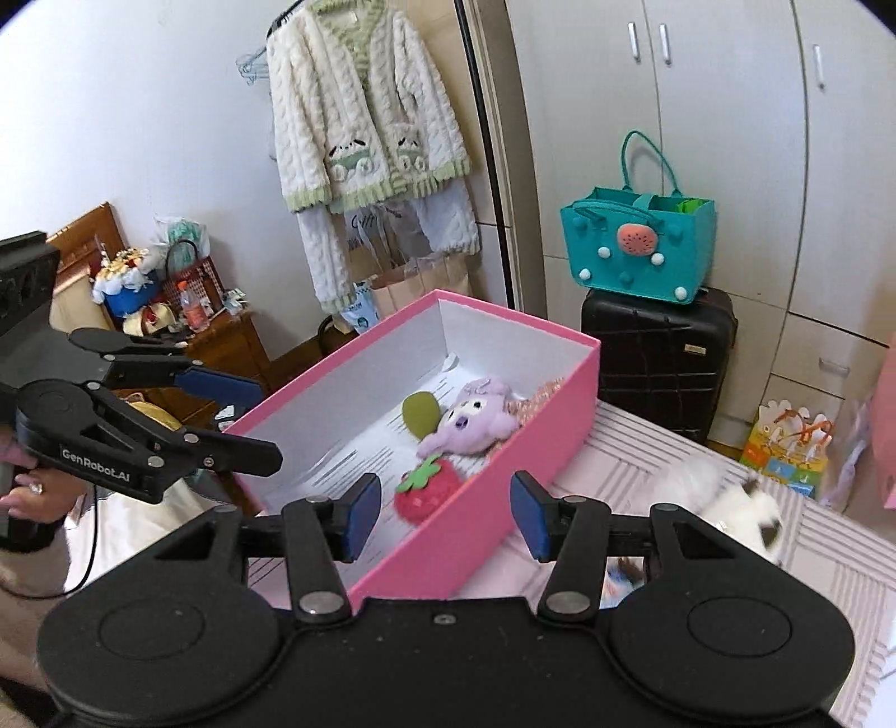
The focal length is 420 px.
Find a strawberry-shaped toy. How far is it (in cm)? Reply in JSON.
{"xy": [427, 486], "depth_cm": 35.1}
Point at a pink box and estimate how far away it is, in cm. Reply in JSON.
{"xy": [359, 382], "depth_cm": 42.9}
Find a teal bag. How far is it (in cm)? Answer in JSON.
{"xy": [648, 246], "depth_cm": 72.5}
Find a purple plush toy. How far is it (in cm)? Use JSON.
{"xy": [477, 420], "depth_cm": 38.6}
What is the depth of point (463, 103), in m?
1.049
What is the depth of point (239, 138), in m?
1.258
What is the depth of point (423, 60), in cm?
93.3
